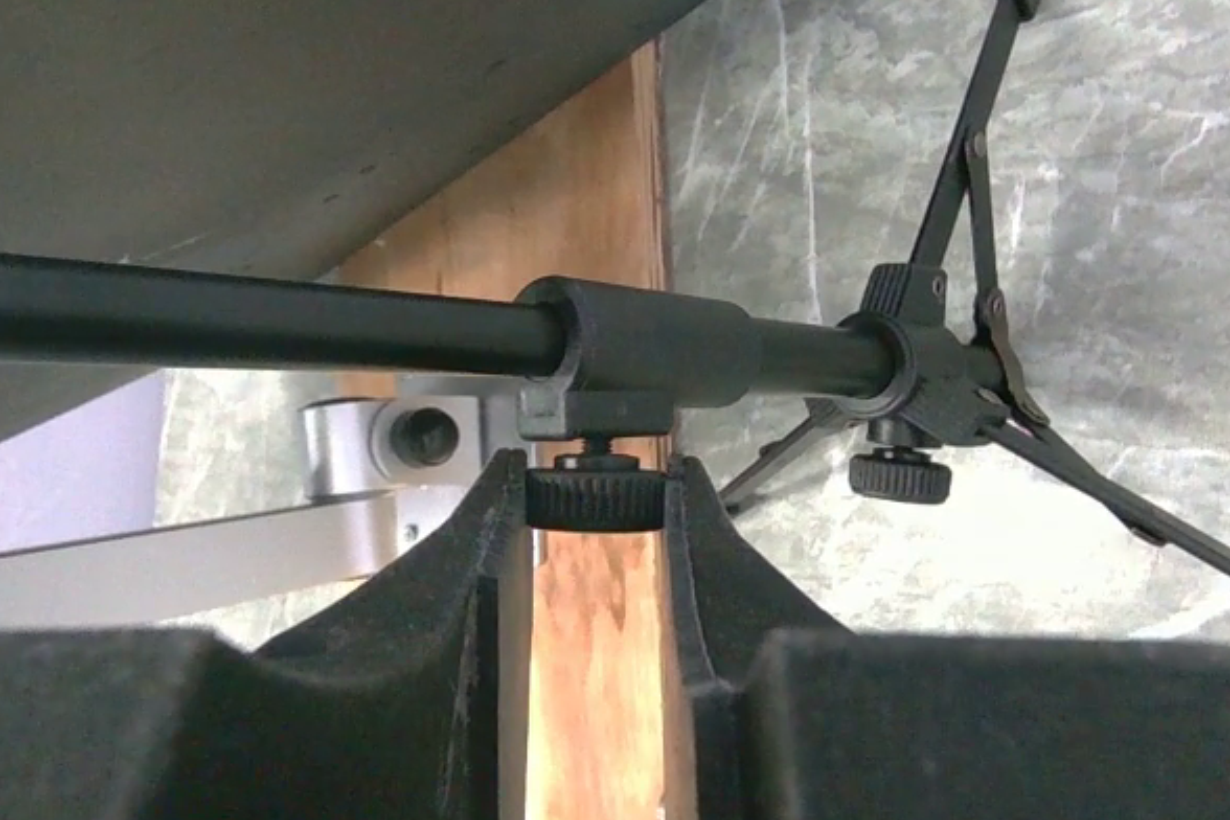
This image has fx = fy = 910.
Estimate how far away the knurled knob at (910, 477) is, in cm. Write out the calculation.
Real size: about 2.1 cm
Edge pixels: (850, 469), (950, 483)
Apparent size = sqrt((950 - 850)^2 + (483 - 469)^2) = 101 px
Depth = focal length * real size / apparent size = 910 * 2.1 / 101 = 18.9 cm
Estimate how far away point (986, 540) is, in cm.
24.1
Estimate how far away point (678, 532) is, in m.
0.11
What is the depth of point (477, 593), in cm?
8.9
